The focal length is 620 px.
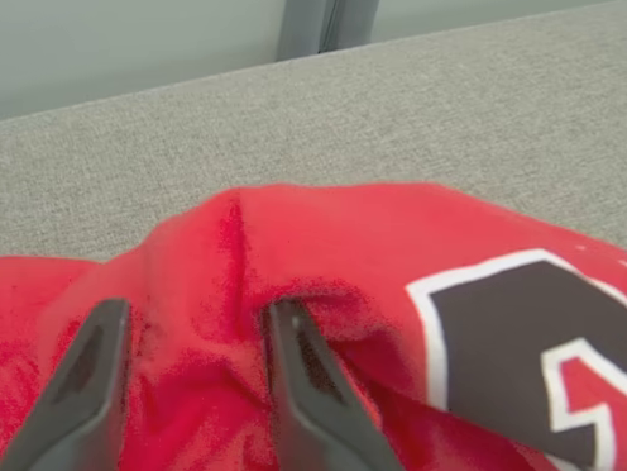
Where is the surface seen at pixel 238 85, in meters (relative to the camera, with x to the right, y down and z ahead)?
(-0.037, -0.073, 0.307)

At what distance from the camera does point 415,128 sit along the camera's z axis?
298mm

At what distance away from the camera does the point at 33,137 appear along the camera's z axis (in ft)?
0.879

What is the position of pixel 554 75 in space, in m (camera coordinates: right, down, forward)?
(0.115, -0.077, 0.337)

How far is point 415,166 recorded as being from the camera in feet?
0.917

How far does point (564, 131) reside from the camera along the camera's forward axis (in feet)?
1.012

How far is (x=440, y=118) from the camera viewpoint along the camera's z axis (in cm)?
30.5

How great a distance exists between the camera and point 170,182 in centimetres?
25.6

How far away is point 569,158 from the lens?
29.7 centimetres

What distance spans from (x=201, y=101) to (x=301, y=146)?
56mm

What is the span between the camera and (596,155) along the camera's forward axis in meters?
0.301

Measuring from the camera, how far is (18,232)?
22.9 centimetres

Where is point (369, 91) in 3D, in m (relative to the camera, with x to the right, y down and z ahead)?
(0.025, -0.068, 0.313)
